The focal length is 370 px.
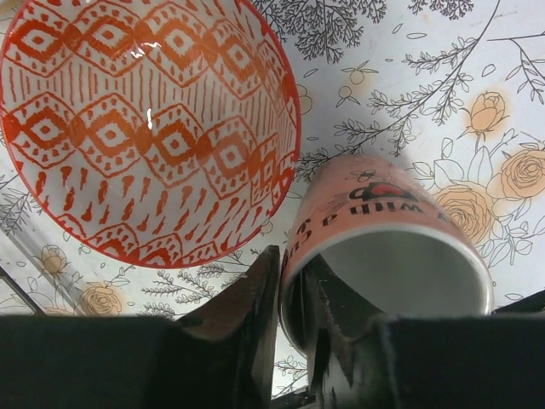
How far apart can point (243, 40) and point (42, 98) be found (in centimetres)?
8.8

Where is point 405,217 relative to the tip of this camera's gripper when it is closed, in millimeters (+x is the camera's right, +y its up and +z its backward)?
(33, 16, 40)

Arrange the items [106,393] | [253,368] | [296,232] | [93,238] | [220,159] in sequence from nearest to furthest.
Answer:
[106,393], [253,368], [296,232], [93,238], [220,159]

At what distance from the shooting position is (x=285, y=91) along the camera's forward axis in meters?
0.135

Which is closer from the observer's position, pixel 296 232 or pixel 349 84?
pixel 296 232

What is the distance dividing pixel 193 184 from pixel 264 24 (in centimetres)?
9.0

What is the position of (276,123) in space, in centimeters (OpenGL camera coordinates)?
(0.2, 3.6, -16.2)

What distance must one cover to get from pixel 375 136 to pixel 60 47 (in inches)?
5.73

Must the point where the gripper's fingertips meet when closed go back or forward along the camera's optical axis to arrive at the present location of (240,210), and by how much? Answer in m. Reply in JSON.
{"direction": "forward", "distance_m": 0.020}

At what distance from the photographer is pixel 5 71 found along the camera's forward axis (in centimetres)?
14.4

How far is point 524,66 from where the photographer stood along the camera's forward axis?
16.9 centimetres

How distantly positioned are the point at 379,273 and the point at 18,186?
20.7 centimetres

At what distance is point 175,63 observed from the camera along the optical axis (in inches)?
6.94

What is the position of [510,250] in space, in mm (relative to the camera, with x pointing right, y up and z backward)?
(133, -26, -196)

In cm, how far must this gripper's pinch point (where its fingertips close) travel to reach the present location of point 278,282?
2.6

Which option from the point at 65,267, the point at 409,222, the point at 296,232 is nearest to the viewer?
the point at 409,222

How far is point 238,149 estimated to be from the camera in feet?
0.601

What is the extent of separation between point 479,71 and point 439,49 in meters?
0.022

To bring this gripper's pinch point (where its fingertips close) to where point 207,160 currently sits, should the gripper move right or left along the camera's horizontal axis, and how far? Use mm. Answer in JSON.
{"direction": "left", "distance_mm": 40}

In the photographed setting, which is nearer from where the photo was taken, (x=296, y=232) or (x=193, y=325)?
(x=193, y=325)

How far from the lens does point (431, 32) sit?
17.0cm

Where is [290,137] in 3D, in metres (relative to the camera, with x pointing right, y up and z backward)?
(0.007, 0.026, -0.142)

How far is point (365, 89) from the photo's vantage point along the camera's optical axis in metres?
0.181

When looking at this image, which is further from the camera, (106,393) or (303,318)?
(303,318)

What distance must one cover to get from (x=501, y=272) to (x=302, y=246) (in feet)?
0.482

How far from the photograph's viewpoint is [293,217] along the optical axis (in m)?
0.204

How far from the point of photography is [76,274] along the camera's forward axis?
0.763ft
